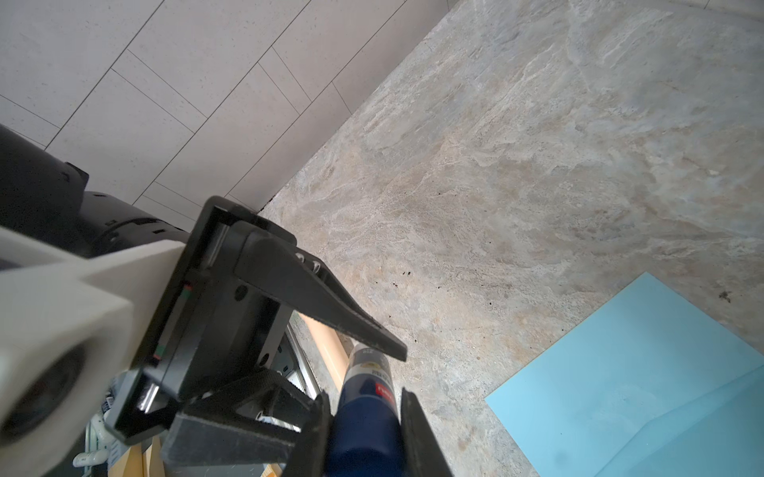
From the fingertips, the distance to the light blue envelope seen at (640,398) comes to 33 cm.
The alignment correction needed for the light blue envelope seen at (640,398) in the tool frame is 27 cm right and 15 cm down.
